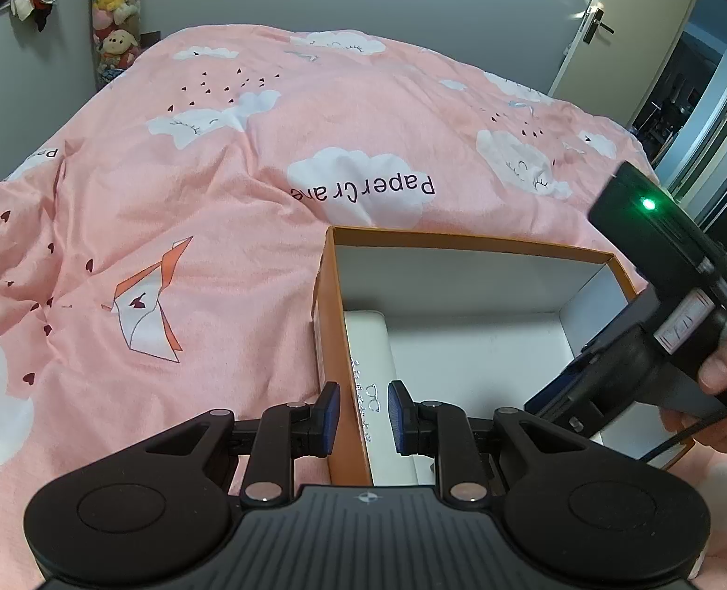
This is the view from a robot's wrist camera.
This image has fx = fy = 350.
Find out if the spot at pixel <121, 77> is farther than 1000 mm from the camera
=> nope
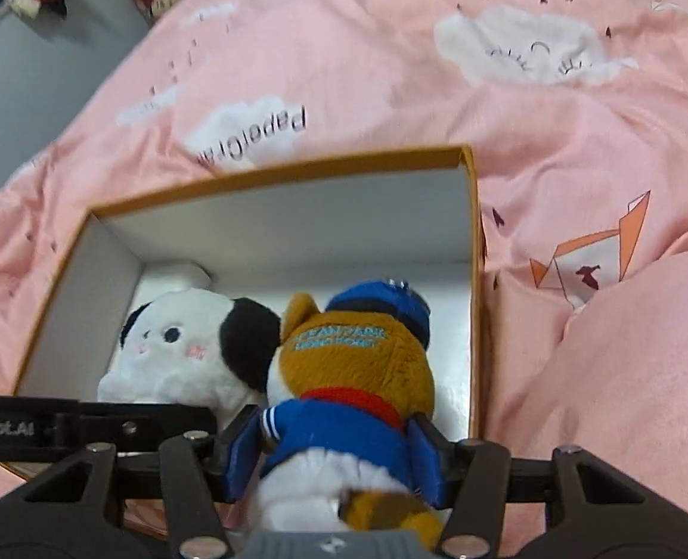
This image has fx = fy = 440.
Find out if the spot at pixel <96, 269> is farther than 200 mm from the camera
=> yep
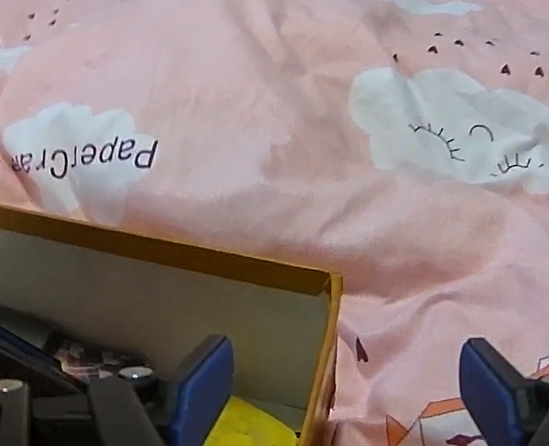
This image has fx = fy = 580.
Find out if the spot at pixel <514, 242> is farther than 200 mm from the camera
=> yep
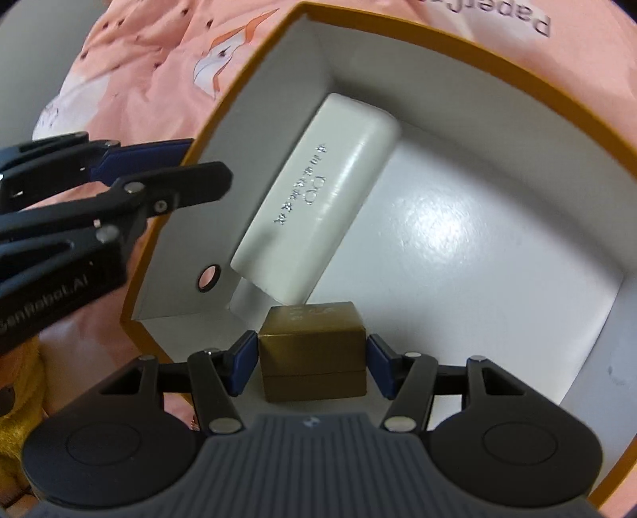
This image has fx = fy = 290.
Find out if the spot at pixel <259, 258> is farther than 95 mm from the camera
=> yep
